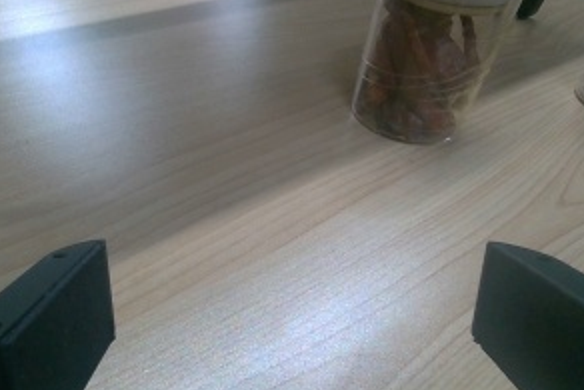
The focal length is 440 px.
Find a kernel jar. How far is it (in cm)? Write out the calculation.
Pixel: (437, 31)
Edges: (366, 43), (485, 73)
Span in the image = sqrt((485 - 366)^2 + (73 - 43)^2) = 123 px
Actual span ≈ 6.0 cm
Depth = focal length * actual span / span in the image = 440 * 6.0 / 123 = 21.5 cm
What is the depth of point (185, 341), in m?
0.15
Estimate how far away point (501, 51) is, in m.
0.33
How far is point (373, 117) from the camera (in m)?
0.24
